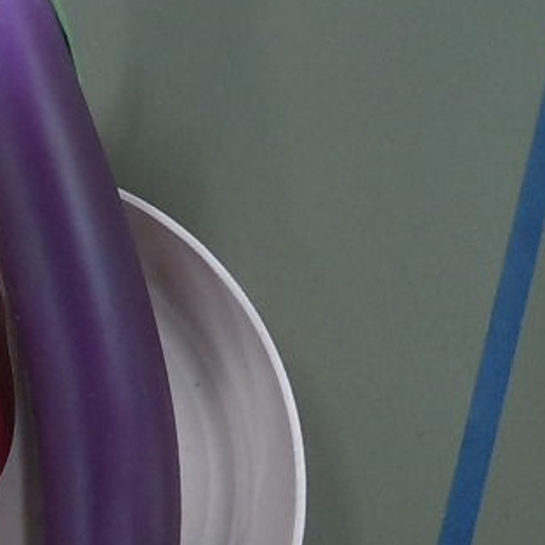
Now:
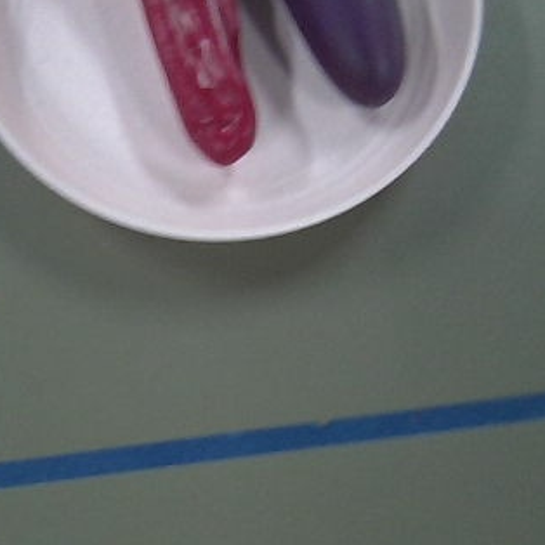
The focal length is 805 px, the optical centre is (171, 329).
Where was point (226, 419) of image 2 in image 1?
out of view
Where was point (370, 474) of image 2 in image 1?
out of view
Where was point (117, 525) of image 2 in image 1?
out of view
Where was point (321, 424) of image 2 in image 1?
out of view
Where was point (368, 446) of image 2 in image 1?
out of view
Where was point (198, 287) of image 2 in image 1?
out of view
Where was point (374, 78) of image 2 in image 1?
out of view
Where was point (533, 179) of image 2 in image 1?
out of view
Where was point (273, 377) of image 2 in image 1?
out of view
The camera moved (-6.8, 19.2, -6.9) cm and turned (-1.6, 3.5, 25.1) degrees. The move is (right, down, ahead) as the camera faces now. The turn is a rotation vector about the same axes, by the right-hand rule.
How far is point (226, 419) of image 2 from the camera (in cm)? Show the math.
In image 1: out of view, so can't triangulate
Depth by eye ≈ 30.7 cm
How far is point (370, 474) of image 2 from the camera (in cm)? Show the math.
In image 1: out of view, so can't triangulate
Depth by eye ≈ 30.3 cm
